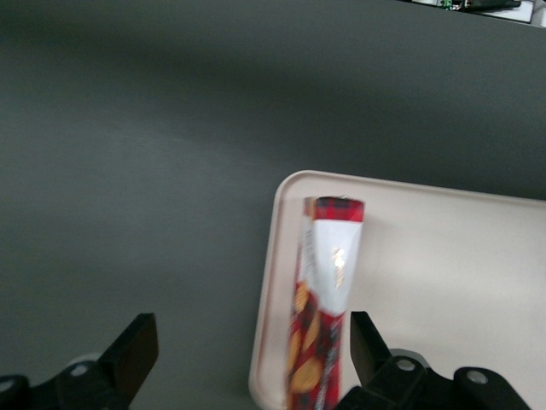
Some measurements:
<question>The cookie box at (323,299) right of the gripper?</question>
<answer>Yes.</answer>
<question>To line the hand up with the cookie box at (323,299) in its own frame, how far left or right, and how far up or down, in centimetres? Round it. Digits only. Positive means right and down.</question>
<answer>(5, 4)</answer>
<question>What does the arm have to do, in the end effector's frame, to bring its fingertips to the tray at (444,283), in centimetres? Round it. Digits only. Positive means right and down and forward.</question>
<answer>(20, 6, 19)</answer>
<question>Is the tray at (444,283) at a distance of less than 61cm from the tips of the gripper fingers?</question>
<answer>Yes.</answer>
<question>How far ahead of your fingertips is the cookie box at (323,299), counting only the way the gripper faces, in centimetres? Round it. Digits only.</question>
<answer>10</answer>
